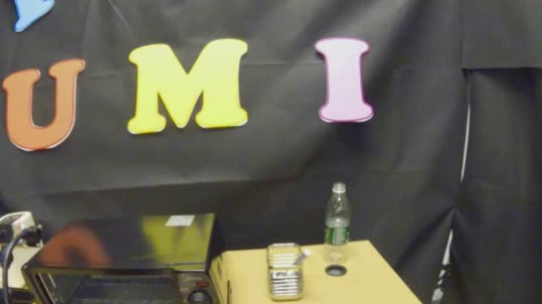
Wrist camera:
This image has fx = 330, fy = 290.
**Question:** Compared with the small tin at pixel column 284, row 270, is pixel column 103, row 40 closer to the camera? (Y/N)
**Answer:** N

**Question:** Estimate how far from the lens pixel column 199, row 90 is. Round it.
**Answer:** 0.91 metres

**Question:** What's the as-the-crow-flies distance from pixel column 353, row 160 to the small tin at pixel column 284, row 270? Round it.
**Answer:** 0.49 metres

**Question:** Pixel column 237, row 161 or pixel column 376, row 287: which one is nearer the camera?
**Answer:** pixel column 376, row 287

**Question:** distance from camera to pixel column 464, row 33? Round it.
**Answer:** 0.95 metres

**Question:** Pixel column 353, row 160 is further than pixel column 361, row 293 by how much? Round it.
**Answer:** 0.39 metres

